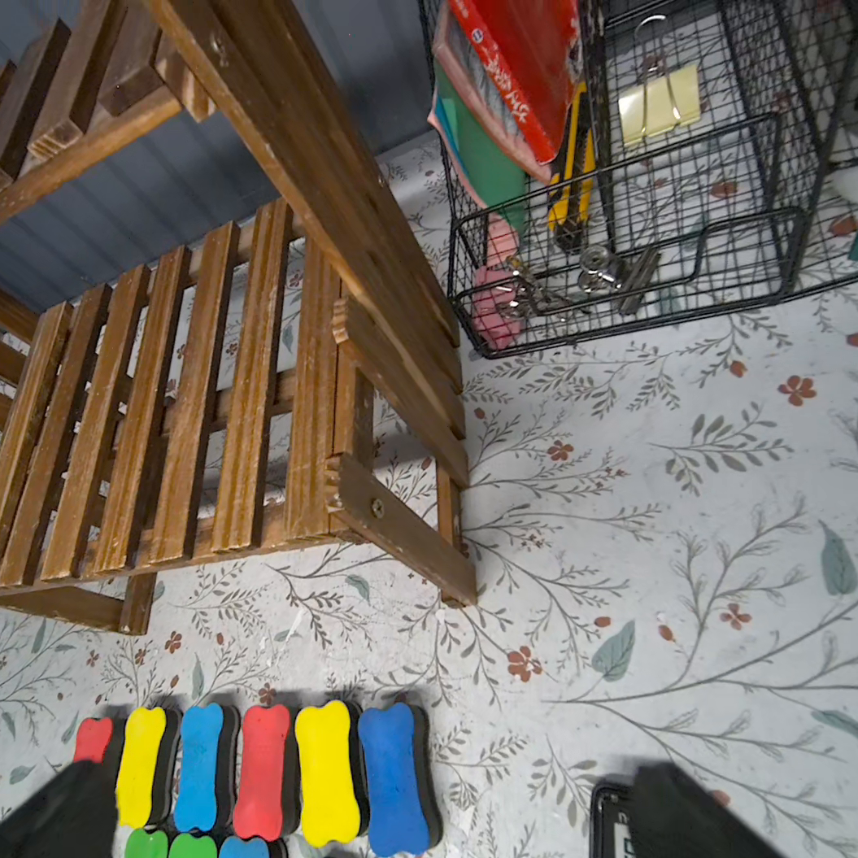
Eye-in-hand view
the blue eraser located at [393, 729] grasp width: 4 centimetres
distance camera to the yellow eraser located at [333, 815]: 32 centimetres
viewer distance to the blue eraser located at [393, 729]: 32 centimetres
